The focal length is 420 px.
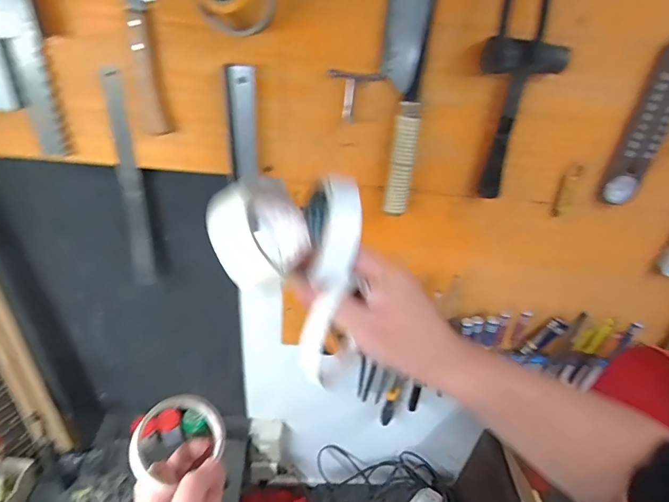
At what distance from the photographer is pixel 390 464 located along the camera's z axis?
1.019 metres

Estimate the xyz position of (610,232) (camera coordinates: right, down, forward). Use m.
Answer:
(0.440, -0.029, 0.656)

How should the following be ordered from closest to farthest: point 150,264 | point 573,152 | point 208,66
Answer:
1. point 208,66
2. point 573,152
3. point 150,264

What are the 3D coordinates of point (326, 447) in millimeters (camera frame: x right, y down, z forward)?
(-19, 474, 1013)

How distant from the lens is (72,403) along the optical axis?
89.0cm

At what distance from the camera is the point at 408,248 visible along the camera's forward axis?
676 millimetres

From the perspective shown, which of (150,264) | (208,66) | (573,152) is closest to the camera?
(208,66)

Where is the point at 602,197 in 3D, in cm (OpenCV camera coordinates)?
(40.7, -8.1, 62.5)

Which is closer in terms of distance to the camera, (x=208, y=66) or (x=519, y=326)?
(x=208, y=66)

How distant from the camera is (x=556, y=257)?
2.309 ft

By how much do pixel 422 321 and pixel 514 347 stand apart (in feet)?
1.631

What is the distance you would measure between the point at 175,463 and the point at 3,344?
18.40 inches

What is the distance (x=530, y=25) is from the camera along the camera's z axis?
0.481 m

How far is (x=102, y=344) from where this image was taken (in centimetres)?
82.1

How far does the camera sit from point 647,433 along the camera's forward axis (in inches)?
14.85

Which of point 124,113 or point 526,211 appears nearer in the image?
point 124,113

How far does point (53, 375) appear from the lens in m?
0.858

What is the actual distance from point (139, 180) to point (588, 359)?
2.724ft

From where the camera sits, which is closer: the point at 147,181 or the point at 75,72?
the point at 75,72

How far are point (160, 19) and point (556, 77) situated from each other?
490 millimetres

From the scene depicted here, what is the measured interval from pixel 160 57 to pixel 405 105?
31.2 cm

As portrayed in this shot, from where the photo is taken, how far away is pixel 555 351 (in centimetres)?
76.7

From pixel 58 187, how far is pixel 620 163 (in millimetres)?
812
